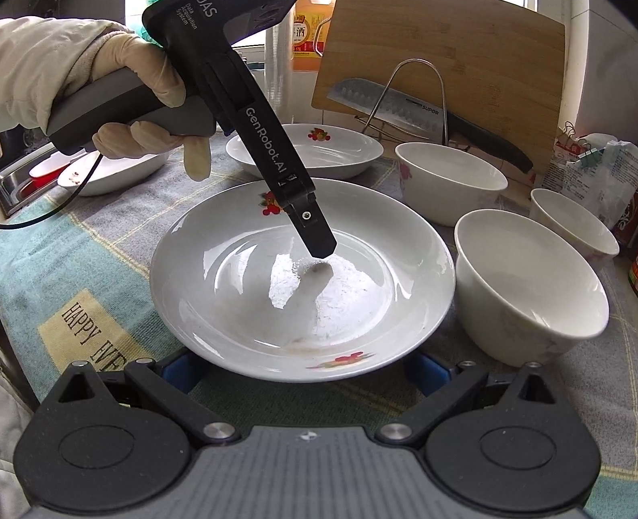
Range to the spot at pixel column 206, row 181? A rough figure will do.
Estimated at 32 centimetres.

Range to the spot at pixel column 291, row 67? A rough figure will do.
Estimated at 43 centimetres.

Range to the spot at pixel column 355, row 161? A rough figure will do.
Estimated at 35 centimetres.

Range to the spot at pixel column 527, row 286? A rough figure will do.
Estimated at 18 centimetres.

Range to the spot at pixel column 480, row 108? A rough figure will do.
Estimated at 32 centimetres.

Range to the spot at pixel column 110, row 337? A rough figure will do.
Estimated at 15 centimetres.

